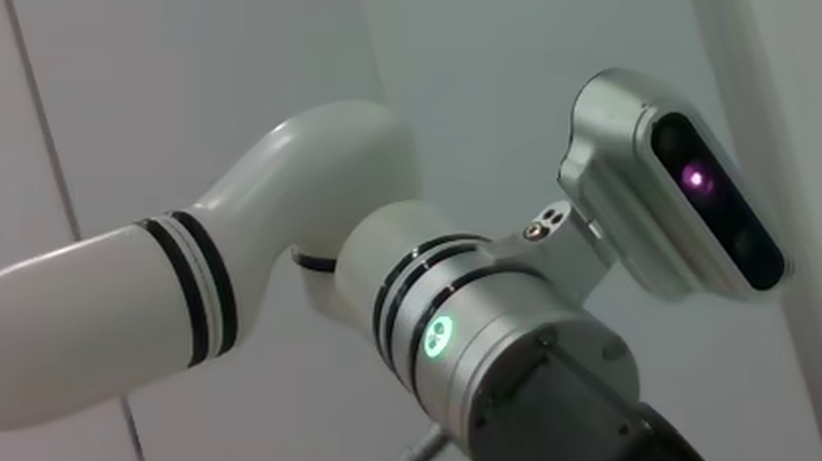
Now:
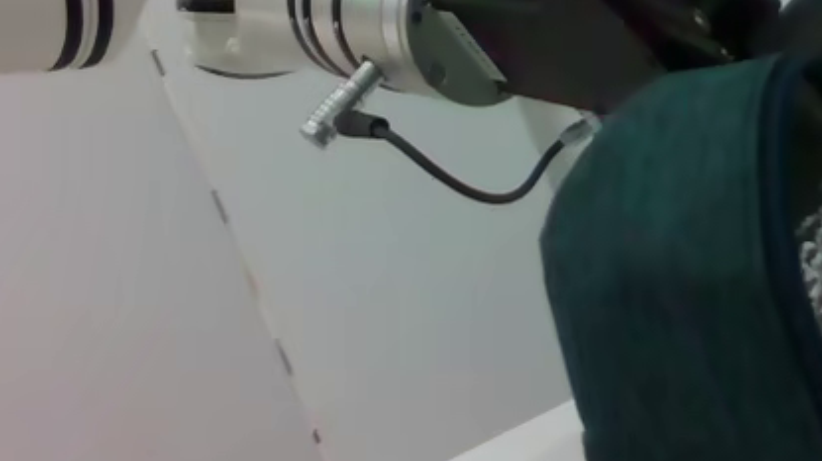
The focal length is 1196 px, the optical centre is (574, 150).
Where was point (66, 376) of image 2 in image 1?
out of view
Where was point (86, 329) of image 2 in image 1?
out of view
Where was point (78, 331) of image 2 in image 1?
out of view
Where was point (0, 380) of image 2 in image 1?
out of view
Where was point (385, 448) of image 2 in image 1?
out of view
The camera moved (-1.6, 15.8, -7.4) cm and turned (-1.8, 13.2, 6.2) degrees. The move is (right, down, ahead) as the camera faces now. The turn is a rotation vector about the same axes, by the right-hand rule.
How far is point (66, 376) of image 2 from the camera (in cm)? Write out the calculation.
Match in image 1: out of view, so can't triangulate
Depth ≈ 109.1 cm
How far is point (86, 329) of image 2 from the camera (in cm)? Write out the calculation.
Match in image 1: out of view, so can't triangulate
Depth ≈ 109.8 cm
